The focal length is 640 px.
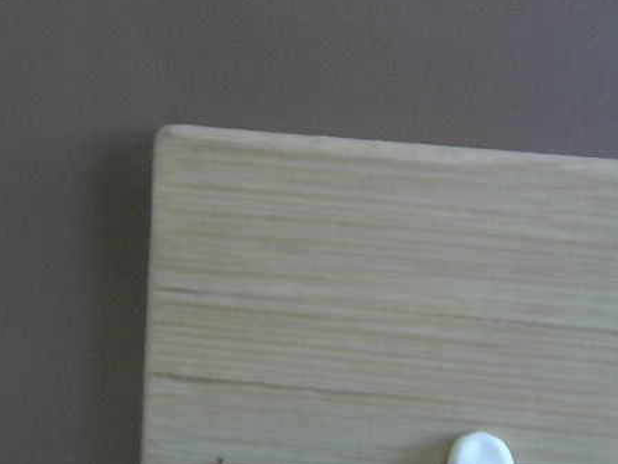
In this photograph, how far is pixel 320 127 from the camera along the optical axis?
0.561ft

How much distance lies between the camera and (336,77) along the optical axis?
0.17 m

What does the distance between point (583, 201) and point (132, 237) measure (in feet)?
0.39

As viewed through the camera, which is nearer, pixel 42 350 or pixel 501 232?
pixel 501 232

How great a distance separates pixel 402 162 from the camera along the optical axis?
0.15 m

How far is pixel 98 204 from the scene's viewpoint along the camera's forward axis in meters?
0.18

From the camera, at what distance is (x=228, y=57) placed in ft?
0.56

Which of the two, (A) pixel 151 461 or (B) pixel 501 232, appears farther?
(A) pixel 151 461

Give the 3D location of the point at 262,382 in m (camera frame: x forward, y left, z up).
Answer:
(0.167, 0.012, -0.038)

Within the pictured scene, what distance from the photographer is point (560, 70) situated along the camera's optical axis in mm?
162

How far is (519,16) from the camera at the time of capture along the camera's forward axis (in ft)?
0.53

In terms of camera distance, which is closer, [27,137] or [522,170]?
[522,170]

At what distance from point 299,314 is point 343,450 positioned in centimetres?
3.8

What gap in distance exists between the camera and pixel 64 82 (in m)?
0.18

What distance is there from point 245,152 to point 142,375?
7.4cm

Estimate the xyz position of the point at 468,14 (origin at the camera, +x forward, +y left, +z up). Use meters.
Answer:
(0.162, -0.041, 0.056)

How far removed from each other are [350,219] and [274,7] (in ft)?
0.20

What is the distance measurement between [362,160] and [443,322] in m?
0.04

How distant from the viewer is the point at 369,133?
17.0cm

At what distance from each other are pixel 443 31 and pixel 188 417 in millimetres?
120

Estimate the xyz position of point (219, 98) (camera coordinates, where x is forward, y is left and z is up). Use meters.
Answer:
(0.173, 0.024, 0.036)
